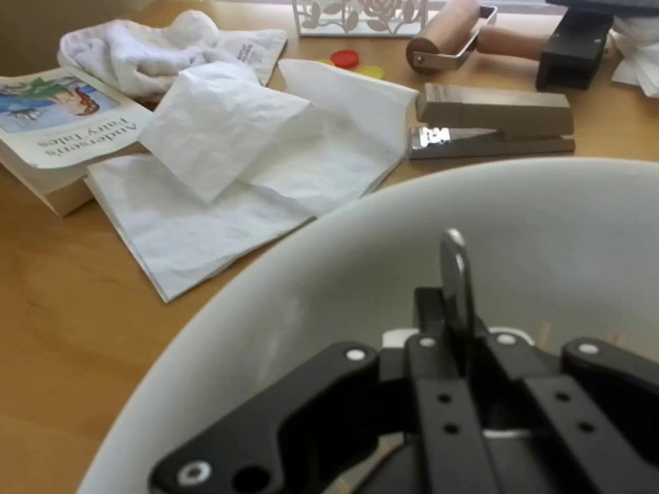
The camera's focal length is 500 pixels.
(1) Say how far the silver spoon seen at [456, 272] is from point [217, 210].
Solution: Just about 0.31 m.
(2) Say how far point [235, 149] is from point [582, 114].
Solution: Just about 0.32 m.
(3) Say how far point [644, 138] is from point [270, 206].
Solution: Just about 0.33 m.
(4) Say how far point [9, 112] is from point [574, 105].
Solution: Just about 0.53 m.
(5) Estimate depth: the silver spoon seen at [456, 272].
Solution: Depth: 0.14 m.
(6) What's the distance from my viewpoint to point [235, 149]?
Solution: Approximately 0.44 m.
